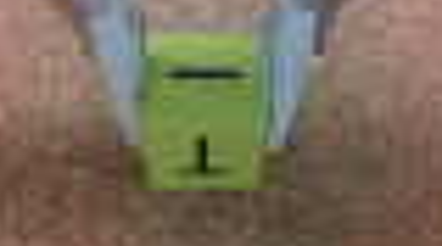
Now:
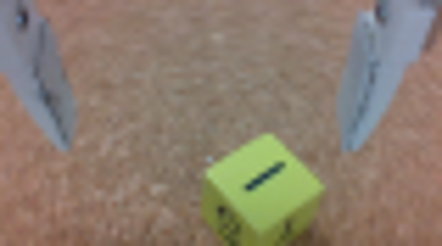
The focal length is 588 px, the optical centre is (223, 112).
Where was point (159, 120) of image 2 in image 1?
[33, 67]
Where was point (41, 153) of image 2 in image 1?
out of view
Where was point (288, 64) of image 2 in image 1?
out of view
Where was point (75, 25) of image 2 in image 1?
out of view
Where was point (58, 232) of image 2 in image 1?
out of view
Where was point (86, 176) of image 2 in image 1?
out of view
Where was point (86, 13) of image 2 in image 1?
out of view
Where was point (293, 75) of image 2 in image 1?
out of view
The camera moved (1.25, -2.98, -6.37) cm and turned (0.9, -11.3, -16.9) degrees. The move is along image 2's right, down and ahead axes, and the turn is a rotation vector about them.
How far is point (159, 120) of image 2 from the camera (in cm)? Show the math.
In image 1: (33, 67)
Lens distortion: small
With the camera's turn undone = (33, 67) rotated by (-0.9, 11.3, 16.9) degrees = (172, 43)
Shift in y = 43 - 120 = -77 px
Pixels from centre = 43 - 112 = -69 px
Depth = (focal length * move down - pixels from centre * move ahead) / shift = (588 * (-2.98) - (-69) * (-6.37)) / (-77) = (-1752.24 - 439.53) / (-77) = -2191.77 / (-77) = 28.5 cm
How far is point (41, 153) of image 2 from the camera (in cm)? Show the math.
In image 1: out of view, so can't triangulate
Estimated depth: about 27.0 cm
